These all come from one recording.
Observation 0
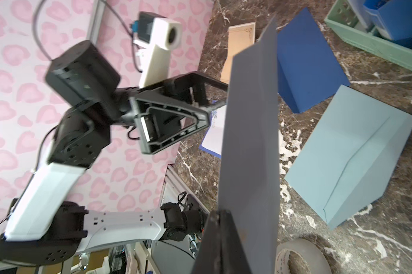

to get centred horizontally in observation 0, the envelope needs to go left.
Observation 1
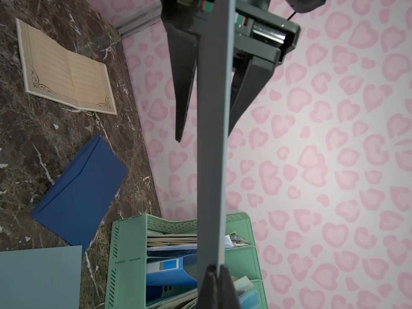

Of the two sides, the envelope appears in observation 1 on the left.
